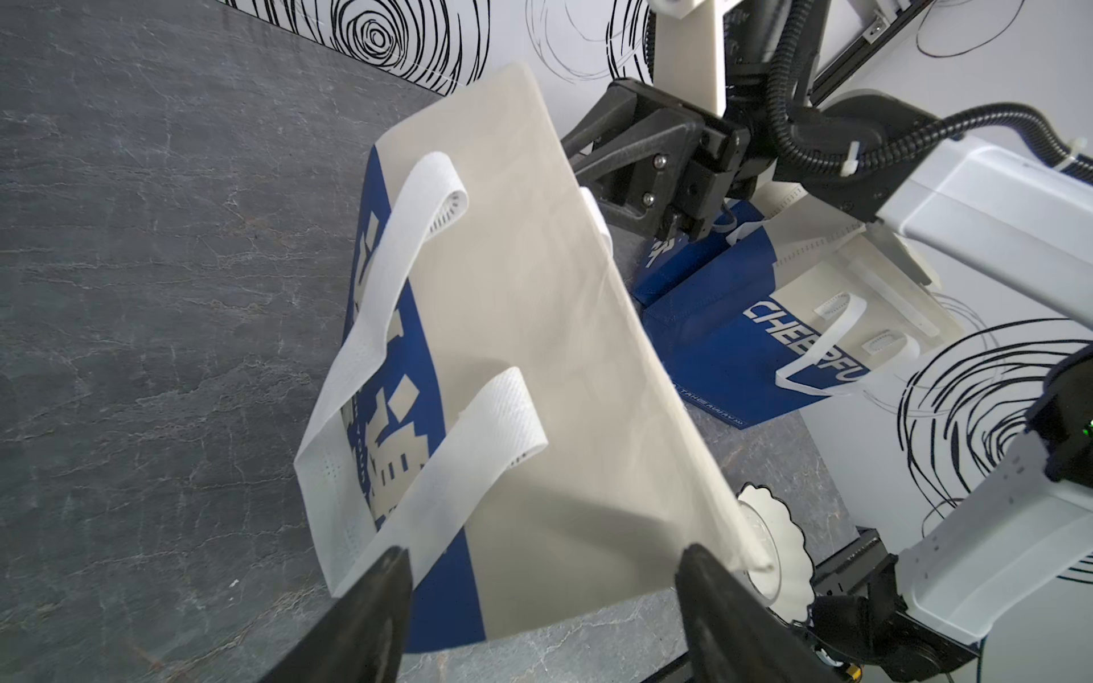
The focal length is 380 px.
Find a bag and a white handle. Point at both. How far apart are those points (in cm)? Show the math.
Bag: at (518, 361), depth ≈ 12.0 cm
White handle: at (495, 435), depth ≈ 10.6 cm
Offset across the image ≈ 1.9 cm
Depth offset = 12.0 − 10.6 = 1.4 cm
Total distance = √(offset across the image² + depth offset²) = √(1.9² + 1.4²) = 2.4 cm
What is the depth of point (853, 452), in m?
0.698
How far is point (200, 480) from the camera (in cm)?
24.3
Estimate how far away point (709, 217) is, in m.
0.241
